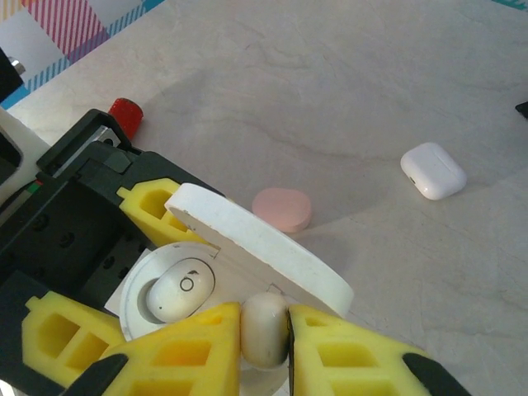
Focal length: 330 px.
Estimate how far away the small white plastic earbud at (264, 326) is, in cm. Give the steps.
Physical size: about 1.9 cm
Edges: (264, 292), (264, 368)
Size in pixels = 368 - 292 = 76 px
Depth = focal length * physical size / size in pixels = 330 * 1.9 / 76 = 8.2 cm
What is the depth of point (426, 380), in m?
0.055
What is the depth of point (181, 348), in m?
0.071
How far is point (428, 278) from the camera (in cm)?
29.0
